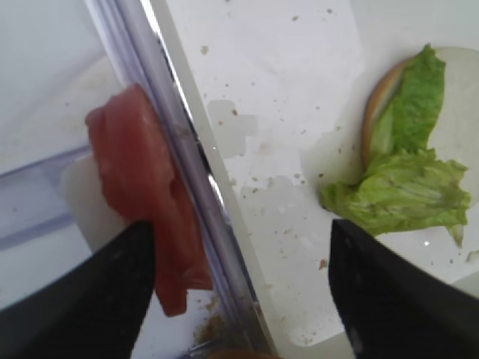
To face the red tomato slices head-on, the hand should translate 3 cm left and 2 cm up.
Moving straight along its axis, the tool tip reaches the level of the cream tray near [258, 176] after 8 cm.
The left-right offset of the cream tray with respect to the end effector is 1 cm right.
